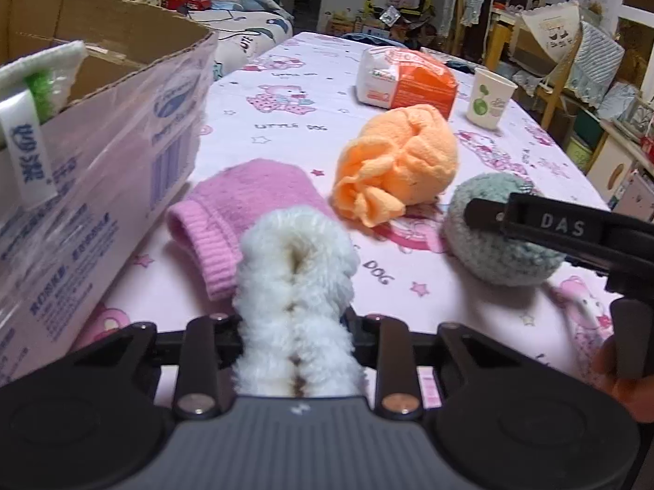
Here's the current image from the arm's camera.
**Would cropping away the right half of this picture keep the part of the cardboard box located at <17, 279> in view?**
yes

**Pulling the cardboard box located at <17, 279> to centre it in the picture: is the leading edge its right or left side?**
right

